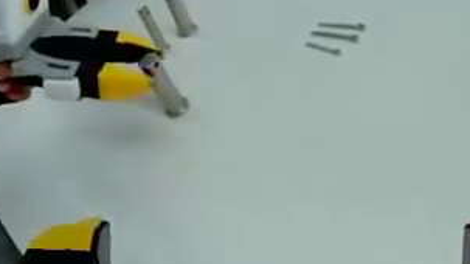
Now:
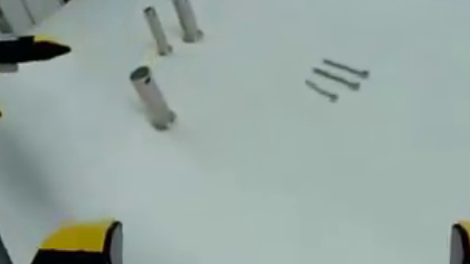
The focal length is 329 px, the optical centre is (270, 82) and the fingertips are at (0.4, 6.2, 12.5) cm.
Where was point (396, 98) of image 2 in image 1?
[394, 45]
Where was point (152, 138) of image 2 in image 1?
[166, 127]
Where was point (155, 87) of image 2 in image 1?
[165, 76]
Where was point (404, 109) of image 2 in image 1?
[404, 50]
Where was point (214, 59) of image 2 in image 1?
[214, 46]
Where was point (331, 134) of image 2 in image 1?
[337, 91]
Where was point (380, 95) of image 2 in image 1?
[379, 44]
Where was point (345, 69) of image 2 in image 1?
[340, 27]
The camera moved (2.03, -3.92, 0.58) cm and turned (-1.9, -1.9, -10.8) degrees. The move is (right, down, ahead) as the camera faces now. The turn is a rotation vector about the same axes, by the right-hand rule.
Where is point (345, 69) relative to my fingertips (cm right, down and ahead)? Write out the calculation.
Same point in image 1: (340, 27)
Lens distortion: small
Without the rotation = (340, 27) rotated by (1.9, 1.9, 10.8) degrees = (362, 31)
Parallax in y = 31 - 69 = -38 px
Pixels from centre = 31 - 82 = -51 px
Depth = (focal length * move down - pixels from centre * move ahead) / parallax = (329 * (-3.92) - (-51) * 0.58) / (-38) = (-1289.68 - (-29.58)) / (-38) = -1260.1 / (-38) = 33.2 cm
Right of the camera = (x - centre x) * depth / focal length = (345 - 270) * 33.2 / 329 = 7.6 cm
Down from the camera = (y - centre y) * depth / focal length = (69 - 82) * 33.2 / 329 = -1.3 cm
From the fingertips = (right, down, depth) - fingertips = (7.6, -1.3, 33.2) - (0.4, 6.2, 12.5) = (7.2, -7.5, 20.7) cm
Between the fingers? no
